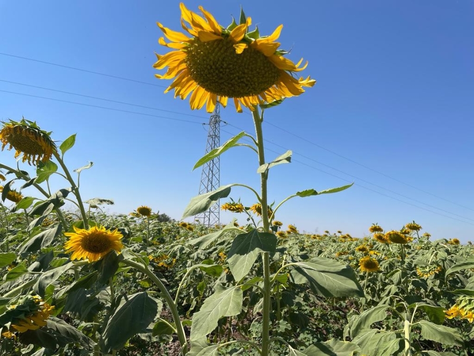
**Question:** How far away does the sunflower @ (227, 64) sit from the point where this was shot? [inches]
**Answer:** 22.6 inches

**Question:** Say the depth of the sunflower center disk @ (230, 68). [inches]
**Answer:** 22.8 inches

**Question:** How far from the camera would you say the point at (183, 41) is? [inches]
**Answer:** 24.0 inches

